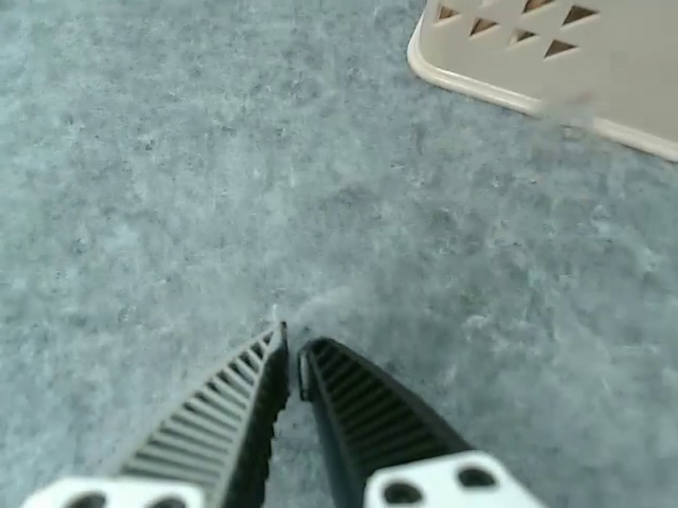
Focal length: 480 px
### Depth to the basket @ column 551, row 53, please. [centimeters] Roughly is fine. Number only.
18

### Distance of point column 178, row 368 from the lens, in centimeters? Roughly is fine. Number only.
15

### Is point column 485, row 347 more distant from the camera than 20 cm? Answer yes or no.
No.

